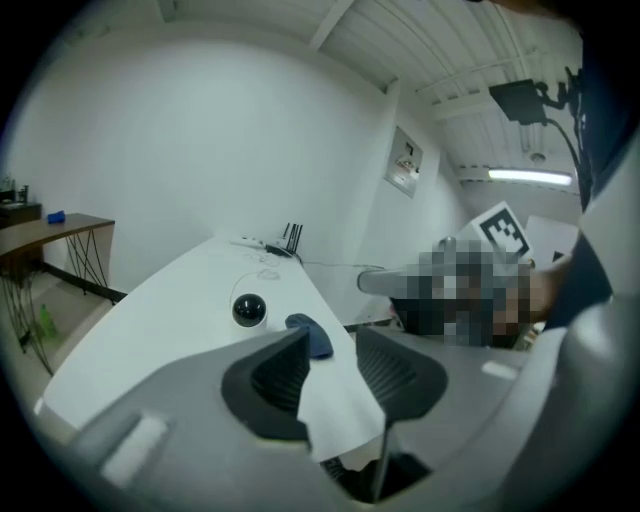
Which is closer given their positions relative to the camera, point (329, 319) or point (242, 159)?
point (329, 319)

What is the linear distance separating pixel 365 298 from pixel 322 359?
1.244m

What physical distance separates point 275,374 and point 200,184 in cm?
125.0

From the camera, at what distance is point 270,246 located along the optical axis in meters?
0.925

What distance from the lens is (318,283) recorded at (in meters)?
1.382

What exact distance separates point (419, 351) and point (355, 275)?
1.262 m

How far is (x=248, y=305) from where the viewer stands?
0.777 ft

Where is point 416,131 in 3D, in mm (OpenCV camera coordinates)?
(934, -1270, 1169)

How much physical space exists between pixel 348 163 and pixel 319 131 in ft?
1.184

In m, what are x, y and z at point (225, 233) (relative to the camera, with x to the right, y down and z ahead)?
(-0.744, -0.144, 0.979)

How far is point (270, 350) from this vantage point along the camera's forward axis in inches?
2.88

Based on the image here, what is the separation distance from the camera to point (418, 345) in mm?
69

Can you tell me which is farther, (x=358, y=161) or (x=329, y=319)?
(x=358, y=161)

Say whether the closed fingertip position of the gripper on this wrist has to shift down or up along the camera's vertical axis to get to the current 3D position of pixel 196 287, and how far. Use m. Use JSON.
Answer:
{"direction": "down", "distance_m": 0.050}

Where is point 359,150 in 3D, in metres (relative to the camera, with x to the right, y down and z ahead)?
(0.295, -0.928, 1.188)

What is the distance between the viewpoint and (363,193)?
1256mm

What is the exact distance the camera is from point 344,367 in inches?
10.59

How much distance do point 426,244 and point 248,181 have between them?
2005 mm

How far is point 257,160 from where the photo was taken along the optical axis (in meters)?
0.922

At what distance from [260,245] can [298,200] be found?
0.455m

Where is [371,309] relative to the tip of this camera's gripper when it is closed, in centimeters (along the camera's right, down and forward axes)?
(47.2, 55.4, 141.2)

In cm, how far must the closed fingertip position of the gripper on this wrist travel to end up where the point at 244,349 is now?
6.7

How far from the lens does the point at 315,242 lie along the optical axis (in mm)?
1281

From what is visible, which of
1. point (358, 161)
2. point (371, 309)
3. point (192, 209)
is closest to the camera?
point (192, 209)

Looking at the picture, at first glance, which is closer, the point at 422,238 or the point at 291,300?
the point at 291,300

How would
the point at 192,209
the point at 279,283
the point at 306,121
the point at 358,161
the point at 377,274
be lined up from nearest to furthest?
1. the point at 377,274
2. the point at 279,283
3. the point at 192,209
4. the point at 306,121
5. the point at 358,161

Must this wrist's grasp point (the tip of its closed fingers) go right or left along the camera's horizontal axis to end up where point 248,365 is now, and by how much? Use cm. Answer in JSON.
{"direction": "left", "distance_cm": 4.4}
